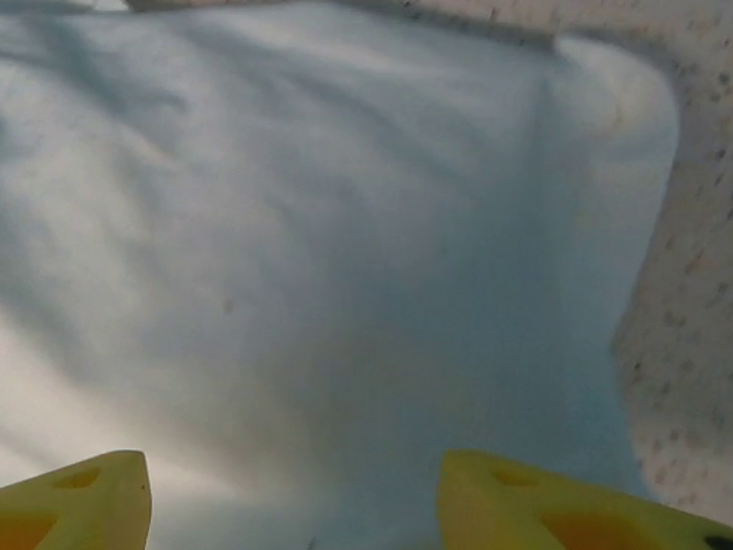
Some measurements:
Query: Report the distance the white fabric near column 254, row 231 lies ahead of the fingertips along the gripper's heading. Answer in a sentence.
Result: The axial distance from the jaws to the white fabric near column 254, row 231 is 6.3 cm.
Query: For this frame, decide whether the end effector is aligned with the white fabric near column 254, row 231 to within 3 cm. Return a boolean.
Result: True
